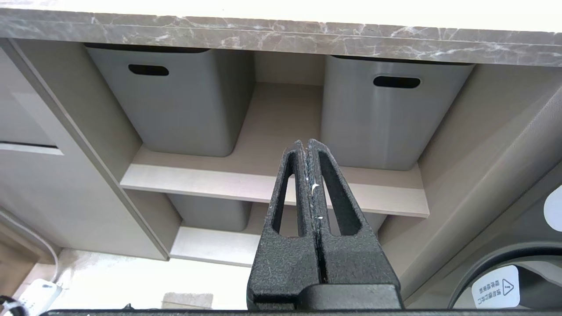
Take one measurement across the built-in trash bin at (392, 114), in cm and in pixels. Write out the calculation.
Actual span ≈ 22.8 cm
Endpoints: (322, 110), (442, 117)
Span in the image = sqrt((442 - 322)^2 + (117 - 110)^2) = 120 px
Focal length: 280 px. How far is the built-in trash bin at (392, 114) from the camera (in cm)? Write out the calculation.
Distance from the camera = focal length * actual span / span in the image = 280 * 22.8 / 120 = 53.2 cm
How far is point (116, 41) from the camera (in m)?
0.334
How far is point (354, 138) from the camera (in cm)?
60.2
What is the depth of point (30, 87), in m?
0.452
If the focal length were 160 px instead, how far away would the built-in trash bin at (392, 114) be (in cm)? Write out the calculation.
Distance from the camera = focal length * actual span / span in the image = 160 * 22.8 / 120 = 30.4 cm
